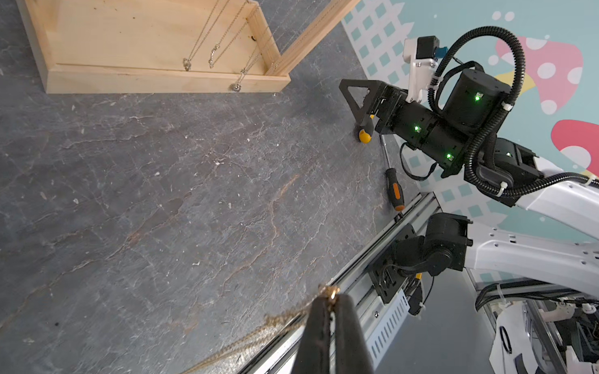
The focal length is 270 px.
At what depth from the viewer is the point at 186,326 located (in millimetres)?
299

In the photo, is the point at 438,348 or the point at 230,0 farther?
the point at 438,348

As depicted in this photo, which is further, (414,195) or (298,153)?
(414,195)

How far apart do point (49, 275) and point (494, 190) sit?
468 millimetres

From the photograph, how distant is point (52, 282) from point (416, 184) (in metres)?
0.71

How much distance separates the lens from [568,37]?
493 mm

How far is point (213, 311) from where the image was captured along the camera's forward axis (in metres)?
0.32

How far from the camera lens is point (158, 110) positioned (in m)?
0.34

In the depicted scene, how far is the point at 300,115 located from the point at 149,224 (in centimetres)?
30.4

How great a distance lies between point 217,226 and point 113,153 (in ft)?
0.42

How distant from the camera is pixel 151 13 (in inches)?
14.76

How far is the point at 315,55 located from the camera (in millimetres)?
607

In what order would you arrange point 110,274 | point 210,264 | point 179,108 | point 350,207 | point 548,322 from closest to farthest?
point 110,274 < point 210,264 < point 179,108 < point 350,207 < point 548,322

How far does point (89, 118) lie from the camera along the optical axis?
299 millimetres

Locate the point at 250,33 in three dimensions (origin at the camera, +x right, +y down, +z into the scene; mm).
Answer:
(-87, -263, 485)

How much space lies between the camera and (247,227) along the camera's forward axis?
37.1 cm

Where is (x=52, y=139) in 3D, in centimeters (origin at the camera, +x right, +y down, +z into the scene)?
(-22.8, -4.3, 27.6)

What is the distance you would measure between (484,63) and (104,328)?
2.669 ft

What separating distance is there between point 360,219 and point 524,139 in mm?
453

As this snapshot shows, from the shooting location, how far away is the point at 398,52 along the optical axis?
0.74 meters

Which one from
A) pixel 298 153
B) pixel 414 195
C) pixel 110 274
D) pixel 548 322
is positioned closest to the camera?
pixel 110 274

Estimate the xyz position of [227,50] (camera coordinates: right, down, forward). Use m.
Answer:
(-0.116, -0.210, 0.441)

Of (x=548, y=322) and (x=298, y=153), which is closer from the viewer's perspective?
(x=298, y=153)
